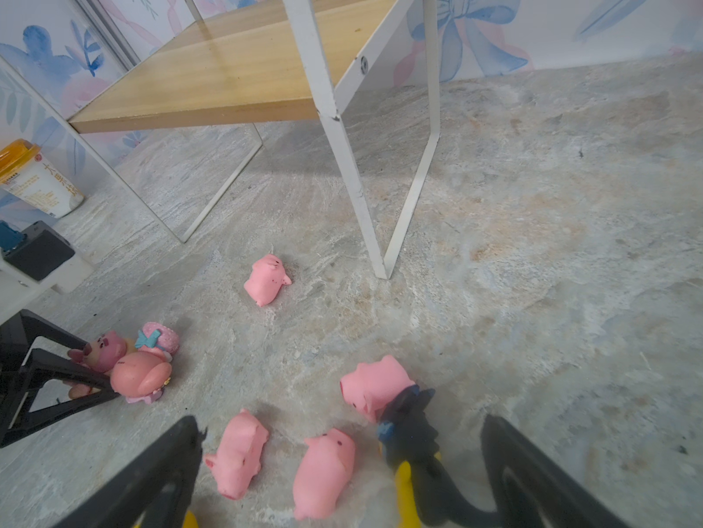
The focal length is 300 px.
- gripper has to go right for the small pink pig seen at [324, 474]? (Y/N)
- N
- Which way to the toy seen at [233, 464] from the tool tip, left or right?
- left
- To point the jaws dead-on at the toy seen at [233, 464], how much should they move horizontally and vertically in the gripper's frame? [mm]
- left: 73 mm; down: 106 mm
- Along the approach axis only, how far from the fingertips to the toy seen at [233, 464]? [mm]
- 54 mm
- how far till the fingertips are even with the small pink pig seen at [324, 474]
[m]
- 0.043 m
